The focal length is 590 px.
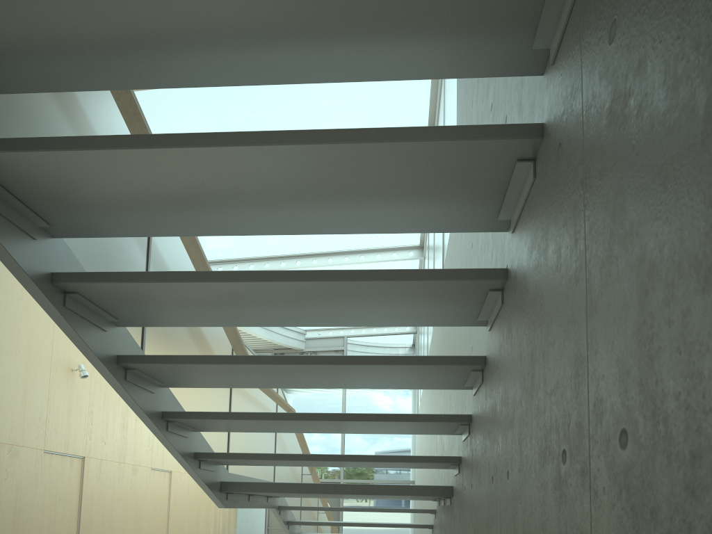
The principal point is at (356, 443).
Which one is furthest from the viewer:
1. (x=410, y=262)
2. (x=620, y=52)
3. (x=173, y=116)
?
(x=410, y=262)

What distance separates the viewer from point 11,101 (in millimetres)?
1811

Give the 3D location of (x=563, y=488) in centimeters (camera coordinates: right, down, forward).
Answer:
(42, 9, 119)

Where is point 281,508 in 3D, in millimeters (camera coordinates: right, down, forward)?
(-719, 623, 5683)

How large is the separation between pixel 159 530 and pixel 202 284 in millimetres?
9582

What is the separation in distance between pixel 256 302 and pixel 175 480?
9.90 m

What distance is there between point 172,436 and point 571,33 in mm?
2457

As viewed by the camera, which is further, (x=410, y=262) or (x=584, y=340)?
(x=410, y=262)

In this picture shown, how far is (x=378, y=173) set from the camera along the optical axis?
1.57 metres

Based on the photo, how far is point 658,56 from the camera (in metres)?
0.77

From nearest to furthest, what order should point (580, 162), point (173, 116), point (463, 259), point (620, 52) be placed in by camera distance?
point (620, 52) < point (580, 162) < point (463, 259) < point (173, 116)

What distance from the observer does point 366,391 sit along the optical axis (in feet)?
52.2

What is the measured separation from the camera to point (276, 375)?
2604mm

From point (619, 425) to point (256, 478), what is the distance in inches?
163

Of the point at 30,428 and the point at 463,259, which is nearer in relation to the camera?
the point at 463,259

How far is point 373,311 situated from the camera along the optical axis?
7.22ft

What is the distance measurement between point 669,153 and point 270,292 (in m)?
1.47

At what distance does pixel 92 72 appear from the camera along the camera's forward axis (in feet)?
4.73

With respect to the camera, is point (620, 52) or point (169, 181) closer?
point (620, 52)

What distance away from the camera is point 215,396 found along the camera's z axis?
383 cm

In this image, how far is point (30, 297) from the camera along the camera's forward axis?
6.92 metres

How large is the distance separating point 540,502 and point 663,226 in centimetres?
76

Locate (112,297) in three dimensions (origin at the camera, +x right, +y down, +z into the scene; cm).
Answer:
(-87, -52, 211)
